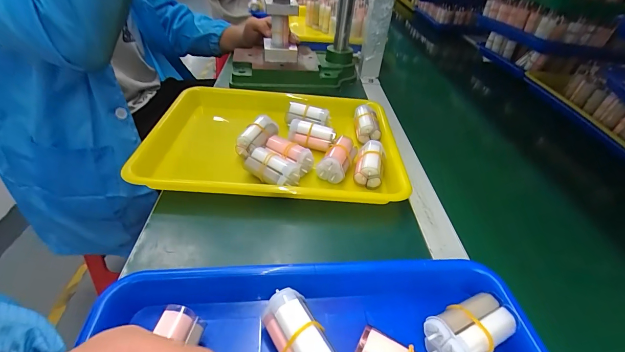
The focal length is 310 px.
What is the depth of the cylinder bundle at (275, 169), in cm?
37.4
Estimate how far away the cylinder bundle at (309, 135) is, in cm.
44.5
